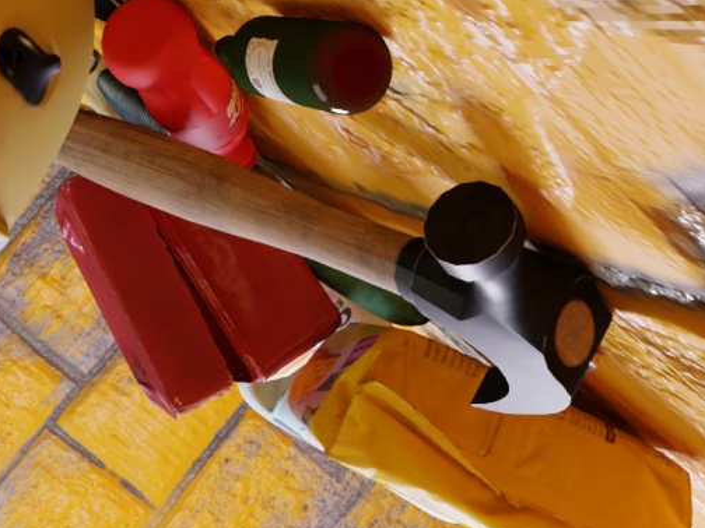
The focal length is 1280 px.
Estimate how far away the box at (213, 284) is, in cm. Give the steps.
Edge pixels: (78, 175), (197, 405)
Actual size ≈ 13.1 cm
Size in the image = √((197 − 78)² + (405 − 175)²) = 259 px
Depth = focal length × actual size ÷ size in the image = 1280 × 13.1 ÷ 259 = 64.7 cm
